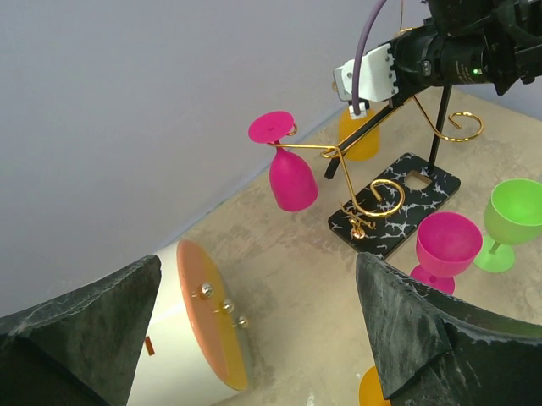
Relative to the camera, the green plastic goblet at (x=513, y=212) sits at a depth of 52.5 cm.
